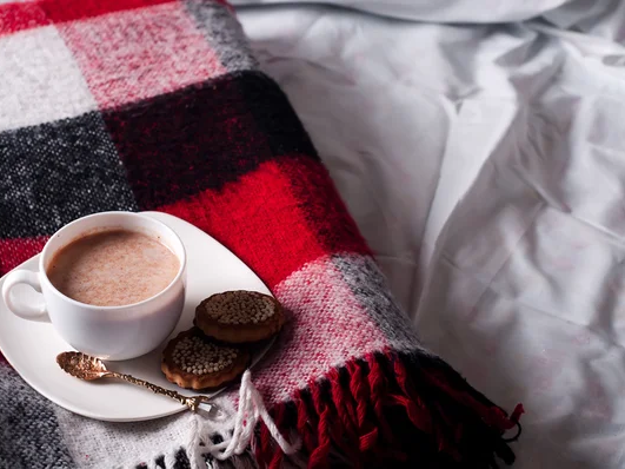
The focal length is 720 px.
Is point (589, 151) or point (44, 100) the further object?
point (589, 151)

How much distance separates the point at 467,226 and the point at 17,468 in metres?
0.58

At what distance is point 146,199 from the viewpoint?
0.76 metres

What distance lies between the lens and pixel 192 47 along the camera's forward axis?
0.94 m

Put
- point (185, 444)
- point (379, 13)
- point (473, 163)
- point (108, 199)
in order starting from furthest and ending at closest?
point (379, 13)
point (473, 163)
point (108, 199)
point (185, 444)

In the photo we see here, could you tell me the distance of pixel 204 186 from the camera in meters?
0.77

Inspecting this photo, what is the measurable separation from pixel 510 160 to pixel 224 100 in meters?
0.39

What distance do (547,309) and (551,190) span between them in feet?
0.68

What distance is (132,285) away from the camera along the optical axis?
1.87ft

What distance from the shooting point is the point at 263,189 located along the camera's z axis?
30.0 inches

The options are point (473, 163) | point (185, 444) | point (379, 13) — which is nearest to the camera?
point (185, 444)

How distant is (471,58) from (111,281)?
30.8 inches

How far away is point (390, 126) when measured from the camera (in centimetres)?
104

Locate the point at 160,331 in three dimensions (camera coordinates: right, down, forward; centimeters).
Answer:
(-12, 8, 56)

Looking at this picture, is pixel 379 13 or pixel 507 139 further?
pixel 379 13

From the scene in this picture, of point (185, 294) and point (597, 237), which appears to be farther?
point (597, 237)

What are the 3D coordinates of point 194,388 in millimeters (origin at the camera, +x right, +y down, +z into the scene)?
(-90, 117, 551)

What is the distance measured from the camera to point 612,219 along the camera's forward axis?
902 mm

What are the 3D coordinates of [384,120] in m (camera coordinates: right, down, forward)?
(0.10, -0.16, 1.04)

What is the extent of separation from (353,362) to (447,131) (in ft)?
1.76

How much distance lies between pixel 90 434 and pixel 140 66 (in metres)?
0.51

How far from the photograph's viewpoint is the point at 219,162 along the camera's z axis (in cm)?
79

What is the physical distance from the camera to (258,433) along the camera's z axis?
55 centimetres
